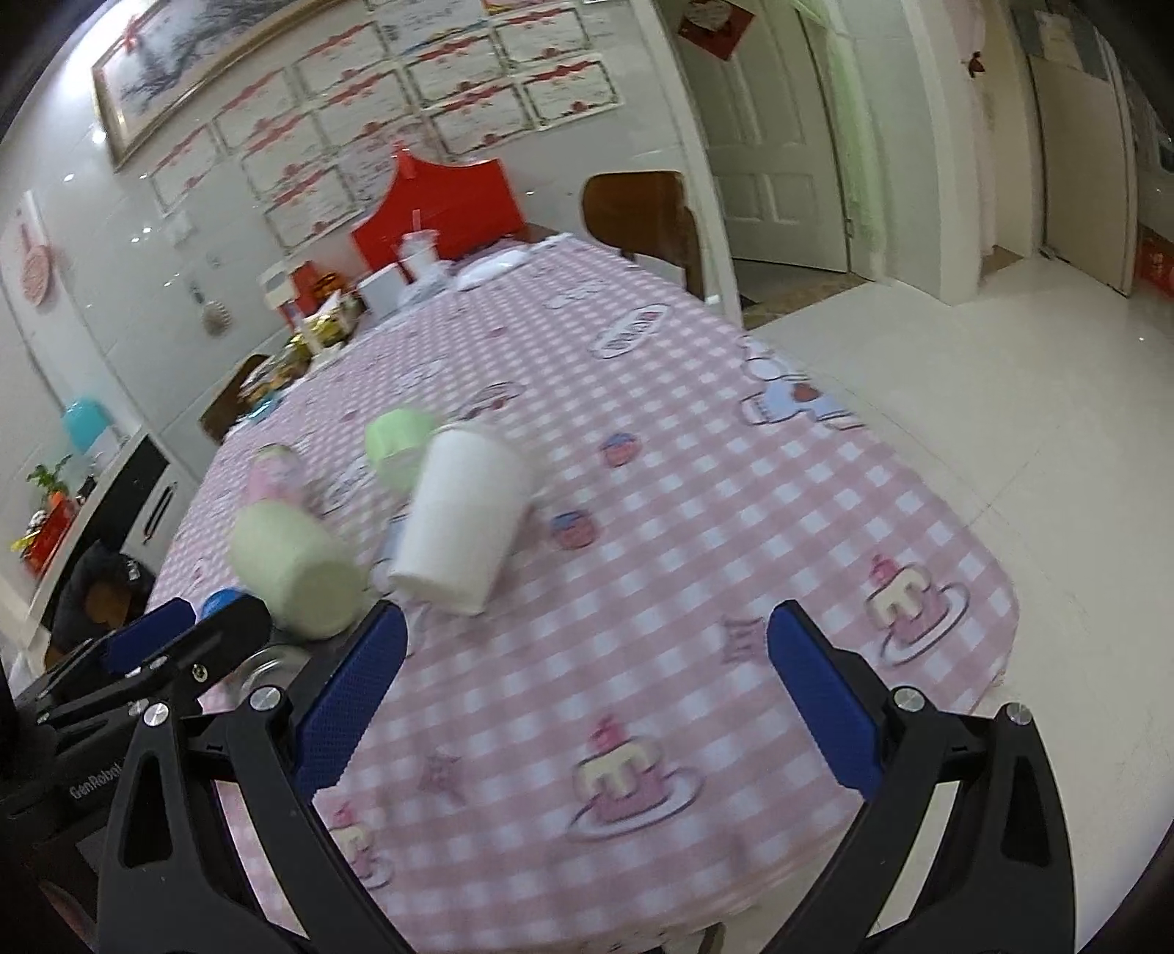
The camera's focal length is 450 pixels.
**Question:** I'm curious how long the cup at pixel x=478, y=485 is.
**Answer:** roughly 3.8 inches

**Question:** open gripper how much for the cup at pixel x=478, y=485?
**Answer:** roughly 2.2 inches

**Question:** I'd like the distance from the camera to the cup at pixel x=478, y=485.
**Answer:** roughly 8.9 inches

